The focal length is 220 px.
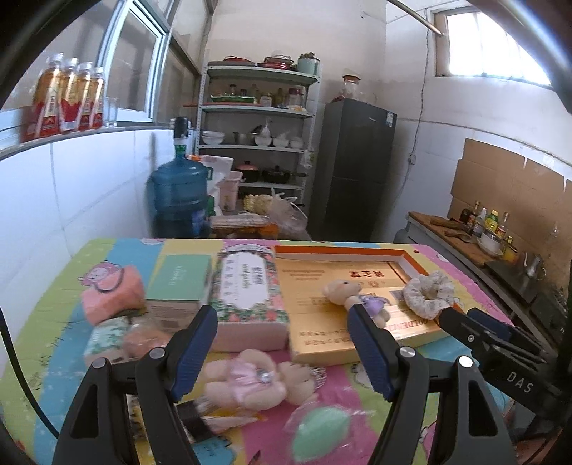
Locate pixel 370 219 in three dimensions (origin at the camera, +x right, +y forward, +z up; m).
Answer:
(0.860, 2.046, 0.308)

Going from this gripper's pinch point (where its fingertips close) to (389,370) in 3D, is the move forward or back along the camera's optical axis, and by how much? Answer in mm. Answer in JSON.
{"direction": "back", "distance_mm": 65}

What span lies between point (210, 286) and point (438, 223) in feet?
4.133

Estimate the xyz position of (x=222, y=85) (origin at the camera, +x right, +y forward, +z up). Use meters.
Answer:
(-0.585, 1.614, 1.584)

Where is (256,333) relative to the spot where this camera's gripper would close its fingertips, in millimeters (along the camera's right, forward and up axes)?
(-28, 82, -50)

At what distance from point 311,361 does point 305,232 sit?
100.2 centimetres

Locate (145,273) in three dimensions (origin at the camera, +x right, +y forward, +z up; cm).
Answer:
(-23.6, 32.2, -4.0)

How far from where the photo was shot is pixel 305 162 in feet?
5.901

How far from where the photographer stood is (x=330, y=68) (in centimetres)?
169.8

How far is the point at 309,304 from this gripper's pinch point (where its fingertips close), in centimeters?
18.8

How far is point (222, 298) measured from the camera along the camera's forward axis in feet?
0.737

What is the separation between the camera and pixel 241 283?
0.811 feet

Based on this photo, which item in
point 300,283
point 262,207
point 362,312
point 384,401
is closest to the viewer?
point 362,312

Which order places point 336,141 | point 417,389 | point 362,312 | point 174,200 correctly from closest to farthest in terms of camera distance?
point 417,389, point 362,312, point 174,200, point 336,141

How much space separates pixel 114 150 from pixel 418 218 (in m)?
1.414

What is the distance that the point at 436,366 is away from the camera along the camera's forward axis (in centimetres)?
6.4

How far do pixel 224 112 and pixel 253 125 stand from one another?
316 mm

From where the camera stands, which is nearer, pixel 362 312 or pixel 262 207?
pixel 362 312

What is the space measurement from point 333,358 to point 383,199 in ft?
7.427

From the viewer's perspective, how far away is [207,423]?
128 millimetres

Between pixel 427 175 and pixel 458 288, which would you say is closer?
pixel 458 288

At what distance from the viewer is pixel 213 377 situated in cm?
15.4

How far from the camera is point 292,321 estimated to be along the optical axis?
27.7cm

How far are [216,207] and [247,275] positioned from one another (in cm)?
111.6

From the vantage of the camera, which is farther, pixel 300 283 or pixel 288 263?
pixel 288 263

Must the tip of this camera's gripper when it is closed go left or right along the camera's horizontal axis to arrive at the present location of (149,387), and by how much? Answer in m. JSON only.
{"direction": "left", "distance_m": 0.044}

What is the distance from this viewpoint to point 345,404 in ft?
0.583
